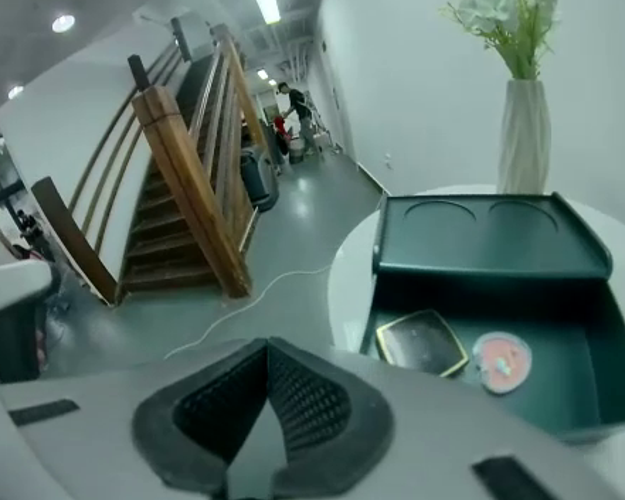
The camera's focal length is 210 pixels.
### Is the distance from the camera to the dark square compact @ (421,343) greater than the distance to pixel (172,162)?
Nope.

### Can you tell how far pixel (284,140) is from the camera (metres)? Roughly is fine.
3.71 metres.

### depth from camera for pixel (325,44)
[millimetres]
2283 millimetres.

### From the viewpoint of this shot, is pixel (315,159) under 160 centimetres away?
Nope.

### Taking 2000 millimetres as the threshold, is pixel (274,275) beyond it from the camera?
Nope.

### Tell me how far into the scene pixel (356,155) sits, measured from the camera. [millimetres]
2746 millimetres.

